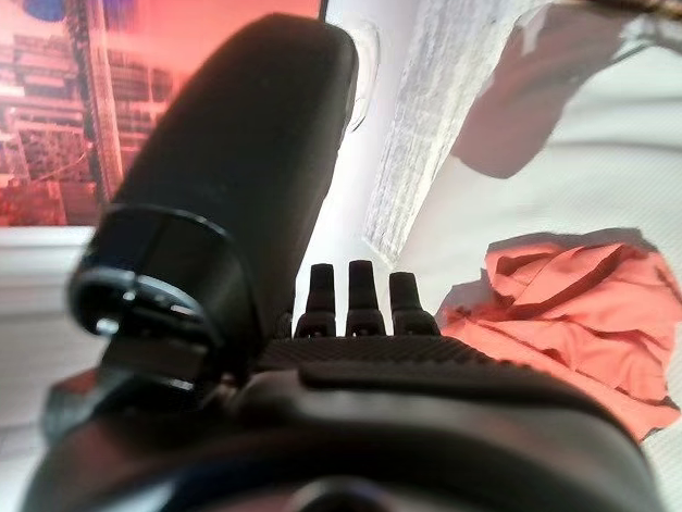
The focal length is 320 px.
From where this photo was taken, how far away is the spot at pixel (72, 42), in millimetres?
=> 1052
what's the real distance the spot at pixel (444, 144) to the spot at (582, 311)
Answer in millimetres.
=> 988
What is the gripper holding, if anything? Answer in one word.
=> Nothing
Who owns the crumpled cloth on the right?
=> Can't tell from the photo.
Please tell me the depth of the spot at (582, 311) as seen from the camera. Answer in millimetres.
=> 254
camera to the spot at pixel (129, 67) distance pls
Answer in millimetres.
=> 1176
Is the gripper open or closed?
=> The gripper looks open.
